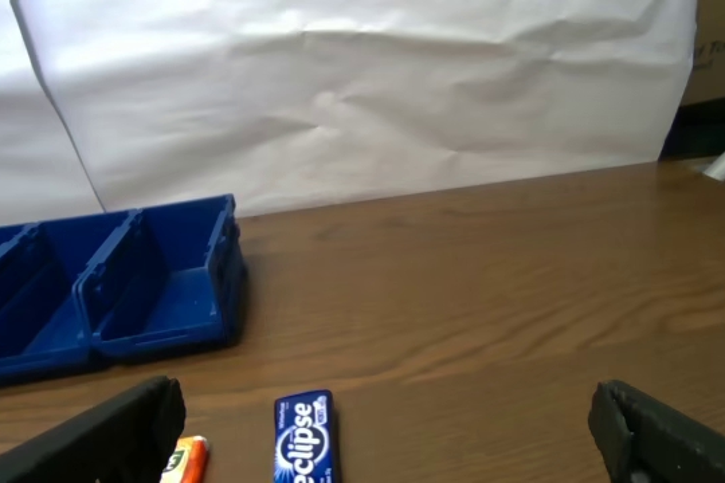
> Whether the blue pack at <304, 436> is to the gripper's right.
No
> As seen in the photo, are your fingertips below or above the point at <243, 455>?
Above
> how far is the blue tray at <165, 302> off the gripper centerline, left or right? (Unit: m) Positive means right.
-0.231
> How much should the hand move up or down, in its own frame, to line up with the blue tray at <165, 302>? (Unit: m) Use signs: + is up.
-0.184
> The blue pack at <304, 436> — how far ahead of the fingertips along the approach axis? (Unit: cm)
10.6
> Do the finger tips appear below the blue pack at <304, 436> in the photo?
No
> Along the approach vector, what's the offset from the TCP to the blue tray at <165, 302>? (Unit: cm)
28.2
